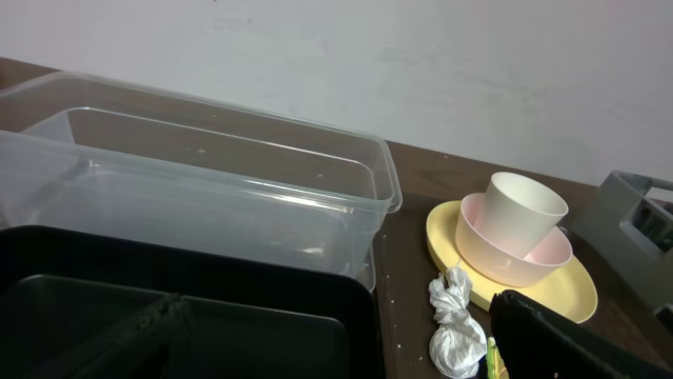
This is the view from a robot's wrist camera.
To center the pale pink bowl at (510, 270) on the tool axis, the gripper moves 17 centimetres right and 15 centimetres down.
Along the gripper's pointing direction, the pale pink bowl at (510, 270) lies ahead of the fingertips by 20 centimetres.
